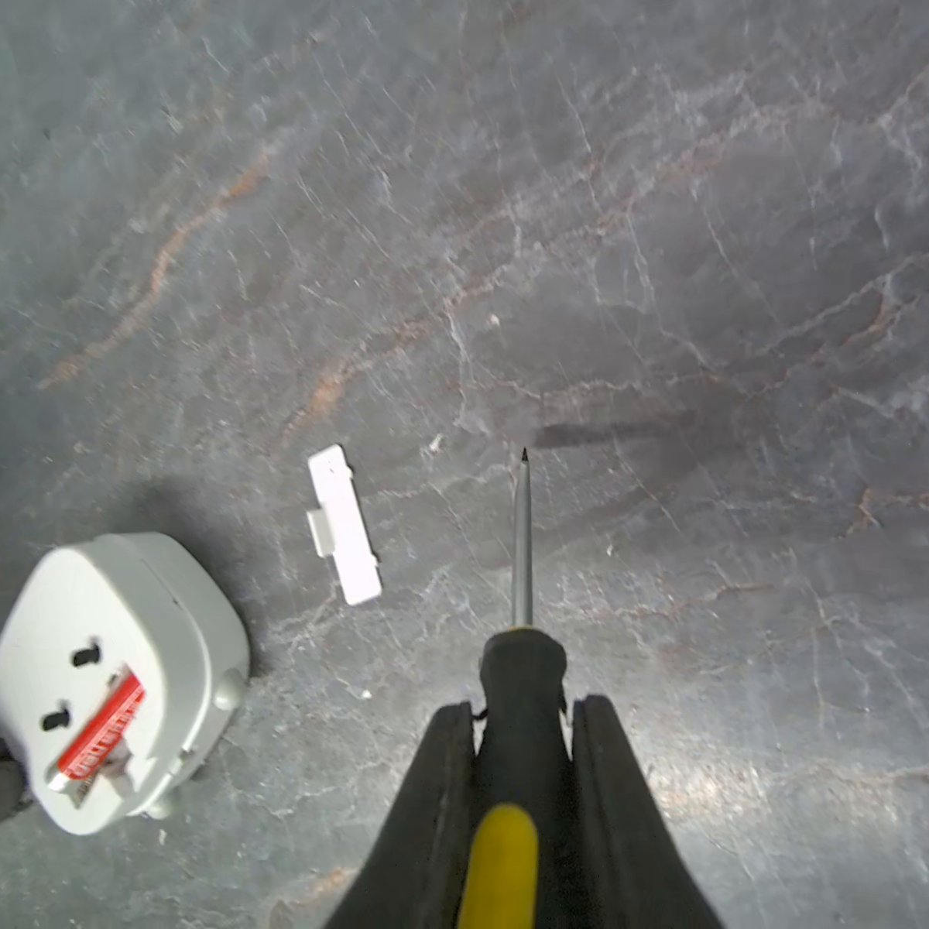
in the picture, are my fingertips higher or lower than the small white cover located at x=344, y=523 lower
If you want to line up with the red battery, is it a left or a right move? left
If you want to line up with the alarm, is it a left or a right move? left
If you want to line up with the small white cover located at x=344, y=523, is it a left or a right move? left
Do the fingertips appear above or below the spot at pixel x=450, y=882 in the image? above
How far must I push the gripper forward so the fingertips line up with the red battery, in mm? 68
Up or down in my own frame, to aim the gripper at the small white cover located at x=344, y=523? down
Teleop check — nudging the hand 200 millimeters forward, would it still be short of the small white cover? no
